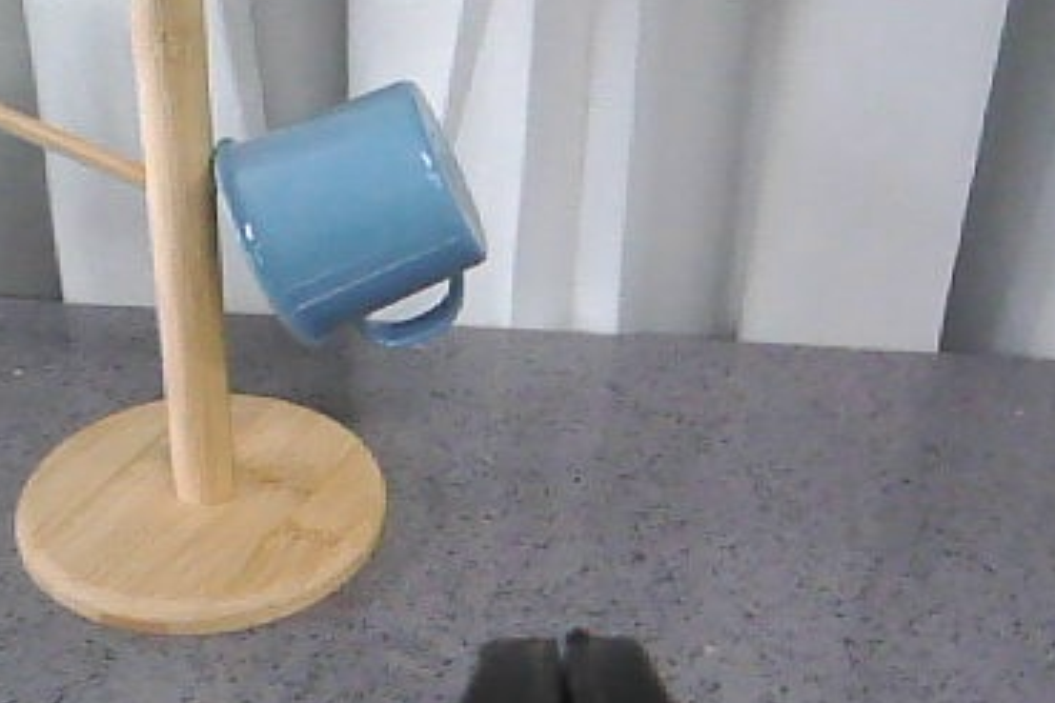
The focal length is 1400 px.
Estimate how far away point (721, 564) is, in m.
0.533
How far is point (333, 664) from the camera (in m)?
0.474
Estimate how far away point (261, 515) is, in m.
0.519
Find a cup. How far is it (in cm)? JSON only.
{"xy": [353, 212], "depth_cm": 44.5}
